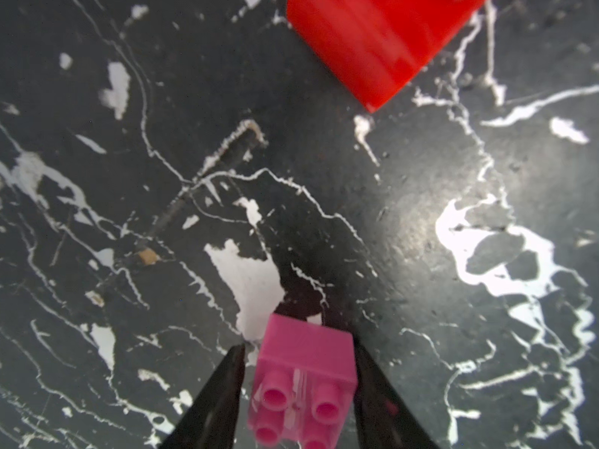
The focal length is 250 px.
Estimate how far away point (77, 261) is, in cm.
9.9
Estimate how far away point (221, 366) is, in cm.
8.2
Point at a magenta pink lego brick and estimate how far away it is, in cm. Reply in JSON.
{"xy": [305, 376], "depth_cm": 7.7}
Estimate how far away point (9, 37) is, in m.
0.076
